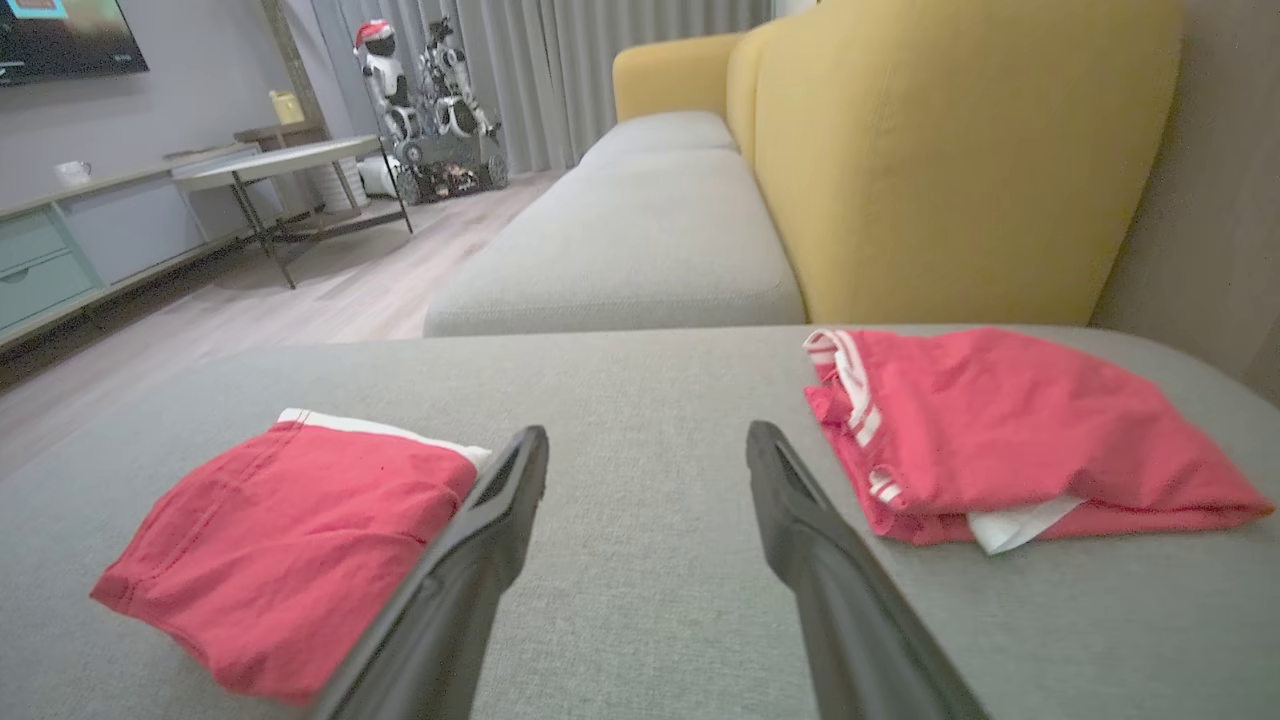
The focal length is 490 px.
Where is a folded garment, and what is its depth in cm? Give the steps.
Position in the image: (289, 529)
Opposite edges: (193, 655), (371, 422)
Size in the image = sqrt((371 - 193)**2 + (655 - 422)**2) = 293 px
Physical size ~ 14.9 cm
Depth = focal length * physical size / size in the image = 490 * 14.9 / 293 = 24.9 cm
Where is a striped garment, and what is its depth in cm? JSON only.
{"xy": [1001, 430], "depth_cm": 28.0}
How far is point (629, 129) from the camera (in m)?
2.145
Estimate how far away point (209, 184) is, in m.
1.748
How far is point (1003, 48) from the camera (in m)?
0.424
